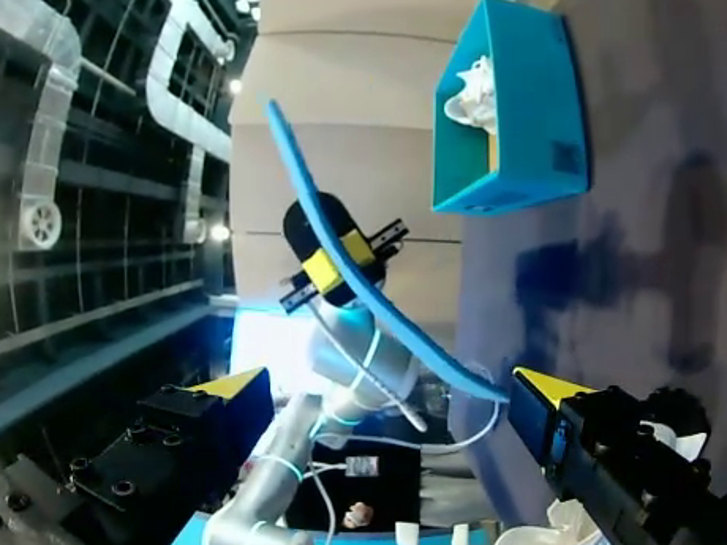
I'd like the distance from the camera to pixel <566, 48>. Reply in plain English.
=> The distance from the camera to pixel <566, 48> comes out to 1.1 feet.
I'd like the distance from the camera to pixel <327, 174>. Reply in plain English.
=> The distance from the camera to pixel <327, 174> comes out to 6.1 feet.
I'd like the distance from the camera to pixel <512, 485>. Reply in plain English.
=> The distance from the camera to pixel <512, 485> comes out to 1.6 feet.
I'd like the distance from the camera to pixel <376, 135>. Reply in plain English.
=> The distance from the camera to pixel <376, 135> comes out to 5.8 feet.
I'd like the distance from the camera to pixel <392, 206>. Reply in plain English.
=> The distance from the camera to pixel <392, 206> comes out to 6.3 feet.
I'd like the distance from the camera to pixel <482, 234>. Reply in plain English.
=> The distance from the camera to pixel <482, 234> comes out to 2.5 feet.
